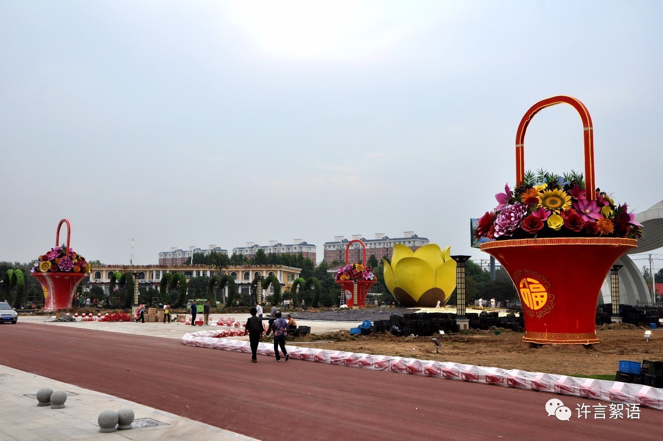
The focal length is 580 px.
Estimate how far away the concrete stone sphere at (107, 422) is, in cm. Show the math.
Opposite edges: (107, 410), (107, 432)
Physical size ≈ 31.5 cm
Size in pixels = 432 - 410 = 22 px
Distance from the camera = focal length × physical size / size in pixels = 580 × 31.5 / 22 = 830.5 cm
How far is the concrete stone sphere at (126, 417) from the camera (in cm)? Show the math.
Opposite edges: (125, 408), (125, 429)
Physical size ≈ 30.9 cm
Size in pixels = 429 - 408 = 21 px
Distance from the camera = focal length × physical size / size in pixels = 580 × 30.9 / 21 = 853.4 cm
